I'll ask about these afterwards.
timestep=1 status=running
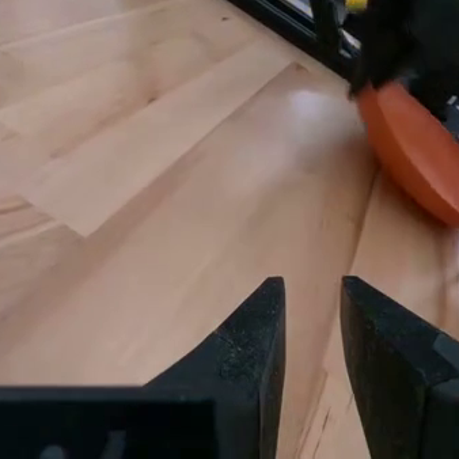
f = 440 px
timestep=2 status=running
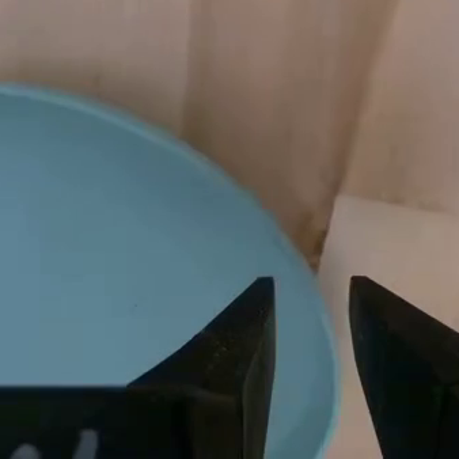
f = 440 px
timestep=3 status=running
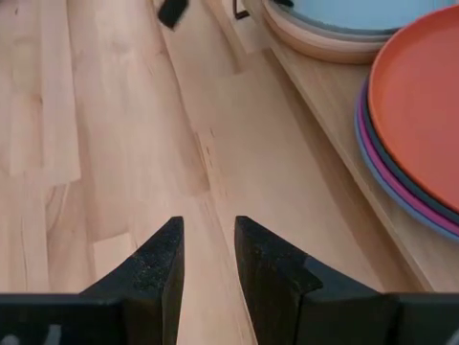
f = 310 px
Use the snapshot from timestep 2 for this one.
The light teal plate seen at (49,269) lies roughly 86 mm from the fingertips.
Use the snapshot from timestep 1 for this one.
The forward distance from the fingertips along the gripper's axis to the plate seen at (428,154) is 375 mm.
